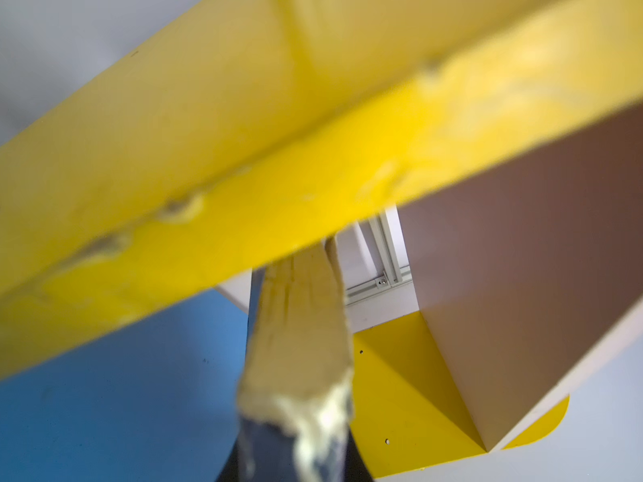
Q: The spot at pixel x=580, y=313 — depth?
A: About 8.7 cm.
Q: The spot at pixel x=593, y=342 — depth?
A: About 8.7 cm.
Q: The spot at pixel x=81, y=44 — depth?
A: About 21.4 cm.
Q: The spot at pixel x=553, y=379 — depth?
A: About 12.0 cm.
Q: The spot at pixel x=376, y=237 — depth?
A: About 50.6 cm.
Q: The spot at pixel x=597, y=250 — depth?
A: About 7.1 cm.
